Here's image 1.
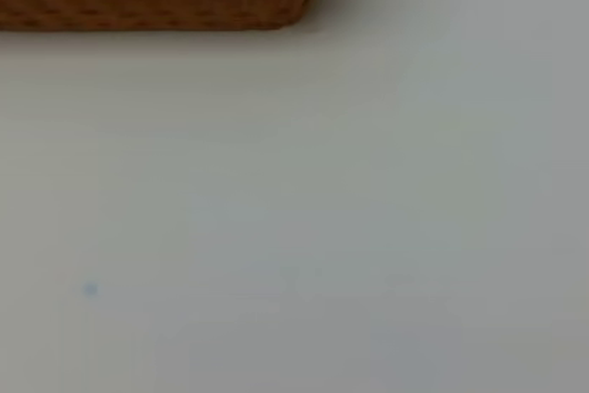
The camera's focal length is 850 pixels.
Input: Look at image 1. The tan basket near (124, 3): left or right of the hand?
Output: Left.
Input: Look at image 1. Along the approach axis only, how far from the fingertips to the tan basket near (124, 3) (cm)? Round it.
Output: 41 centimetres.
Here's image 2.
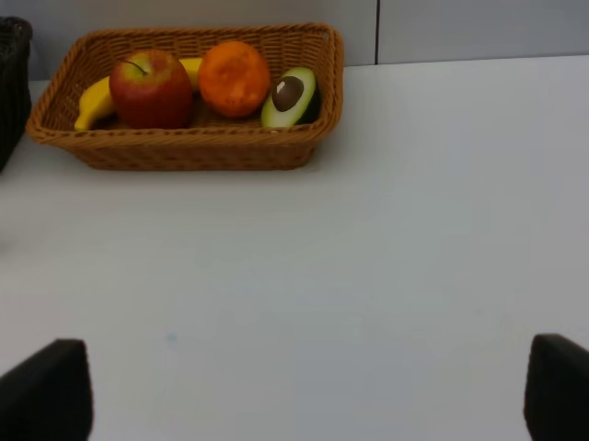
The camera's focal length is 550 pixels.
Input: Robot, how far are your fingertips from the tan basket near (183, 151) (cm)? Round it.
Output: 42 centimetres.
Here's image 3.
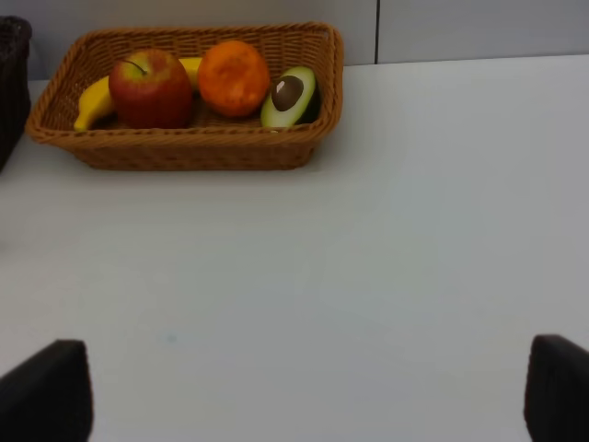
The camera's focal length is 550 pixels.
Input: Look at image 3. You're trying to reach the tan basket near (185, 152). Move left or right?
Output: Left.
